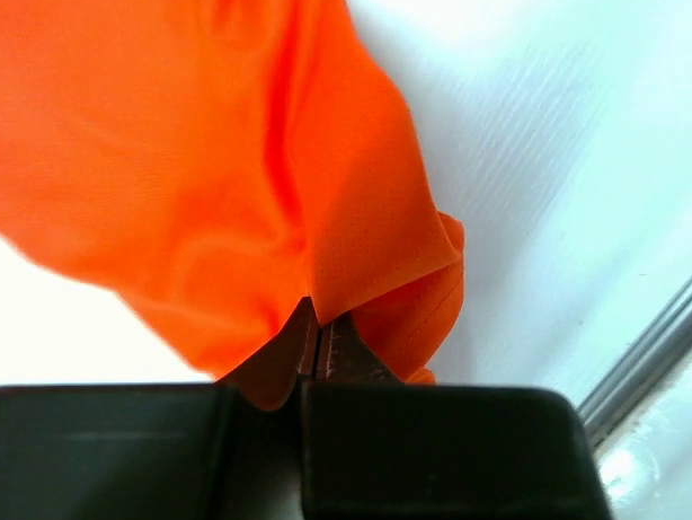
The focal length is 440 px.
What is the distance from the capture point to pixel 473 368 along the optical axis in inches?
9.95

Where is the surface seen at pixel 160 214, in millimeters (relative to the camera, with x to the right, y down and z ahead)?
(-86, -21, 205)

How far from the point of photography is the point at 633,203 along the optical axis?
8.36 inches

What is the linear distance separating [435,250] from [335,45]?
0.089 m

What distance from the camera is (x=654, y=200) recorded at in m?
0.212

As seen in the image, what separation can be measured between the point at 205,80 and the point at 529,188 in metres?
0.153

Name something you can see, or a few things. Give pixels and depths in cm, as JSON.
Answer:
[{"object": "orange shirt", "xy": [215, 156], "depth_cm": 19.3}]

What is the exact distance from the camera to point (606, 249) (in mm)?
223

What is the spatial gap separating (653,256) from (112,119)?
0.876 feet

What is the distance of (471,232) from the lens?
0.716 ft

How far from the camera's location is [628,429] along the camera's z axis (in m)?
0.267

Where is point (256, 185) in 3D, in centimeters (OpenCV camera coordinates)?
(-4.0, -3.3, 19.6)

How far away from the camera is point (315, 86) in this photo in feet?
0.574

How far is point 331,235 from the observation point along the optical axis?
0.144 m

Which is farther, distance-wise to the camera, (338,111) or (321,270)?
(338,111)

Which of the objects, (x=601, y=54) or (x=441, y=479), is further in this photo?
(x=601, y=54)

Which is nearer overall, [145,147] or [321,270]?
[321,270]

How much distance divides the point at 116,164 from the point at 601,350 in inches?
10.61
